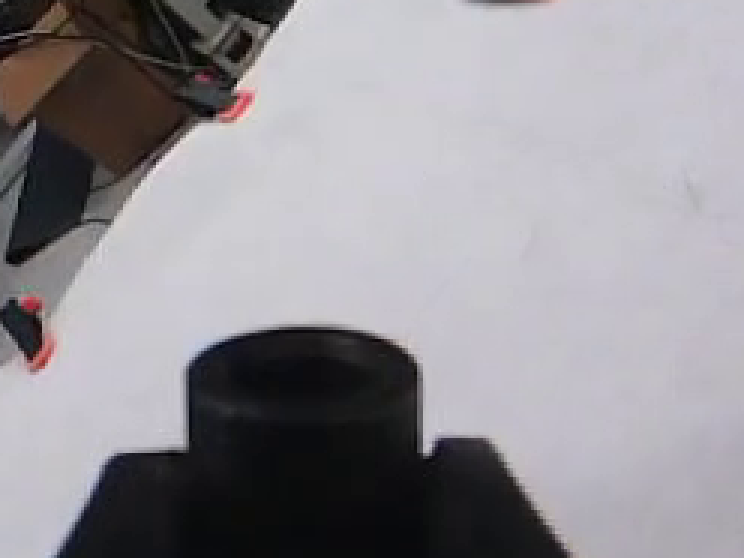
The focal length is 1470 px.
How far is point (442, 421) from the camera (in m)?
0.465
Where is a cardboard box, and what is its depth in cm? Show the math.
Position in the image: (70, 76)
Opposite edges: (36, 1), (124, 168)
Apparent size = sqrt((124 - 36)^2 + (168 - 1)^2) = 189 px
True size ≈ 29.4 cm
Distance = focal length * true size / apparent size = 1470 * 29.4 / 189 = 228.7 cm
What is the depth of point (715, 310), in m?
0.416
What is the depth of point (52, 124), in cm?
223.7
